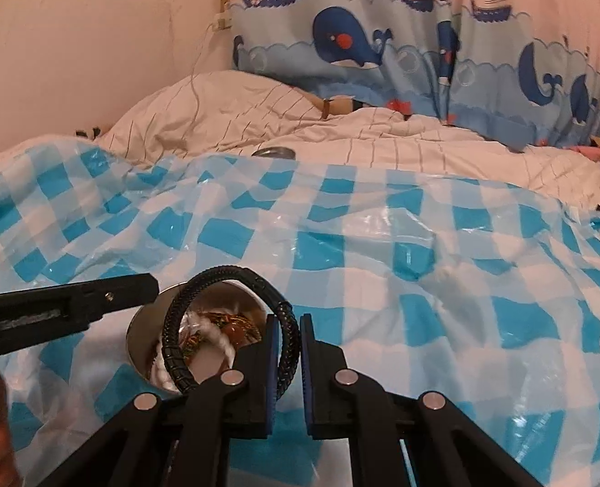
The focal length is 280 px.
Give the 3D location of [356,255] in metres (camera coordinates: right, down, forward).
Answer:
(0.063, 0.013, 0.306)

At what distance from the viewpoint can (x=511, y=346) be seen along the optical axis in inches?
5.72

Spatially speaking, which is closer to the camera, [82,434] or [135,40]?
[82,434]

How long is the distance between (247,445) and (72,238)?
16.81 inches

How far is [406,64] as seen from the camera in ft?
2.38

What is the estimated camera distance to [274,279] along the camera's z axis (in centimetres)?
28.2

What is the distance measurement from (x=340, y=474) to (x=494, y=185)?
45.7 cm

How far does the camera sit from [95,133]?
663 millimetres

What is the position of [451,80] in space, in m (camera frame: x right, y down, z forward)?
(0.490, -0.529, 0.694)

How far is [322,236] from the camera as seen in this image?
323 millimetres

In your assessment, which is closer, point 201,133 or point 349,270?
point 349,270

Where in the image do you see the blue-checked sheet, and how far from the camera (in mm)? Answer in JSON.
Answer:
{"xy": [423, 269], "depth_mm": 279}

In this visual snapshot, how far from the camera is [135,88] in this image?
0.79 m

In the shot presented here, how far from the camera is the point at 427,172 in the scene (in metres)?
0.53

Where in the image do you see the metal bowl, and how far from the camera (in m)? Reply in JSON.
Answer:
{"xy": [138, 337], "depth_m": 0.161}

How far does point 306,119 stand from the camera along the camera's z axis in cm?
82.5

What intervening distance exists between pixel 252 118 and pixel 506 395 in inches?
33.65

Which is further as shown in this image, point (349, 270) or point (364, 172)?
point (364, 172)

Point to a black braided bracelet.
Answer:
(225, 315)

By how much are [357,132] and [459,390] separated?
26.61 inches
